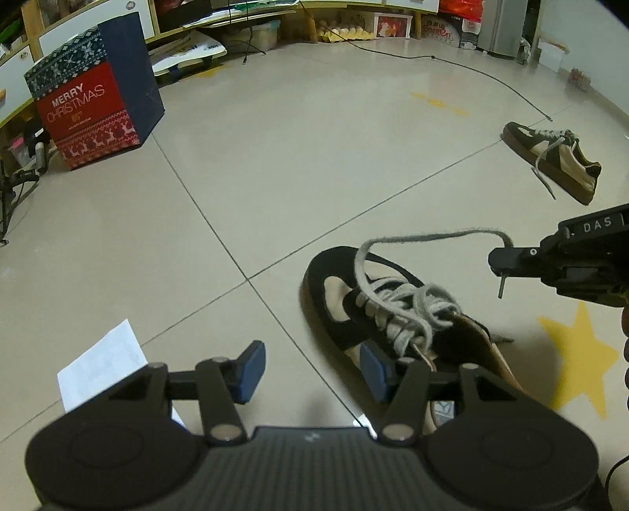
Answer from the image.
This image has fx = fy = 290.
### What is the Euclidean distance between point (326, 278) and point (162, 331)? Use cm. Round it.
18 cm

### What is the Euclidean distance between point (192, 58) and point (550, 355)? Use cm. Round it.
116 cm

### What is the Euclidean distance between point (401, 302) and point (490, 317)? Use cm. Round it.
15 cm

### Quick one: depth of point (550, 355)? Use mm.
240 mm

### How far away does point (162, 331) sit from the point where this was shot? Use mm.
271 mm

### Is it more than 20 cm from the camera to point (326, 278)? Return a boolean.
true

